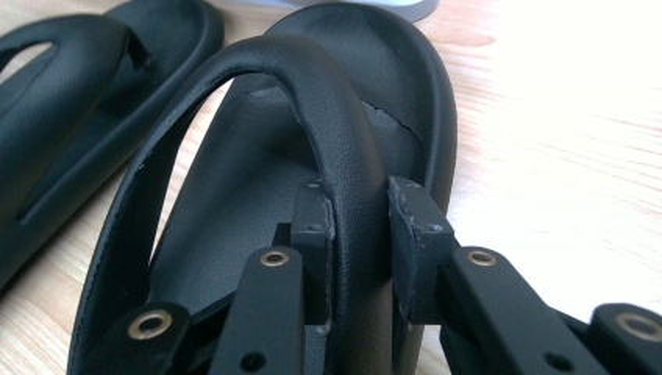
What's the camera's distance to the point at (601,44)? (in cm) 17.1 centimeters.
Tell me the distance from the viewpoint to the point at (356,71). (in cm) 16.9 centimeters.
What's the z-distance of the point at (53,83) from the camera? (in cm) 15.0 centimeters.
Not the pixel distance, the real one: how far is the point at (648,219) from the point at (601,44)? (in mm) 93 millimeters.
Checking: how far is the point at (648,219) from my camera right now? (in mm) 136 millimeters.
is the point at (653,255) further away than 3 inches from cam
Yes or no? Yes.
